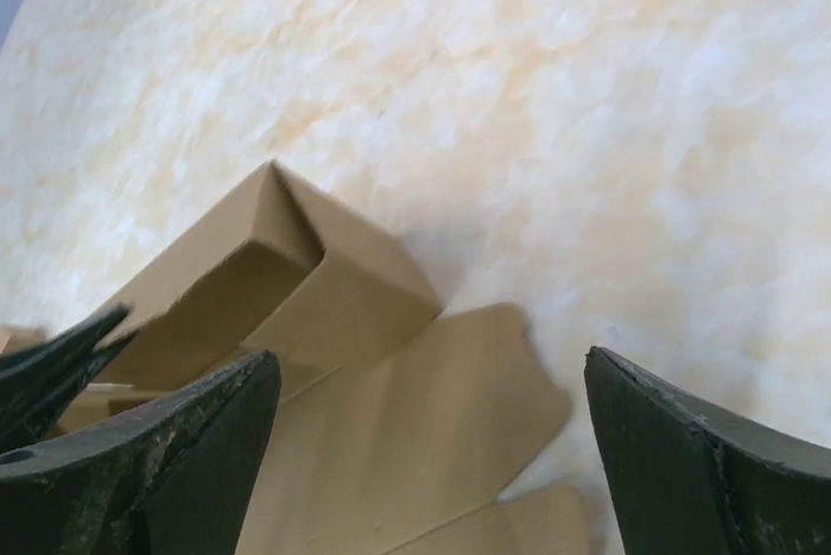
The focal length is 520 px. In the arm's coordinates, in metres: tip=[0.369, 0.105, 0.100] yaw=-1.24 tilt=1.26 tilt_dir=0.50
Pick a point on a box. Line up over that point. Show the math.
Box: at (422, 410)
Going straight down, the gripper lands at: (526, 397)
Error right in the image: about -0.052 m
Error up in the image: about -0.002 m
Image right, in the arm's axes = (cos(yaw), sin(yaw)) = (cos(-1.24), sin(-1.24)) = (0.325, -0.946)
Image up, in the arm's axes = (-sin(yaw), cos(yaw)) = (0.946, 0.325)
Move = error right * image right + error up * image up = -0.052 * (0.325, -0.946) + (-0.002) * (0.946, 0.325) = (-0.019, 0.049) m
Goal = tip + move = (0.369, 0.105) + (-0.019, 0.049) = (0.350, 0.154) m
Length of the move = sqrt((-0.019)^2 + 0.049^2) = 0.053 m
Lined up already (within 0.02 m)? 0.053 >= 0.02, so no
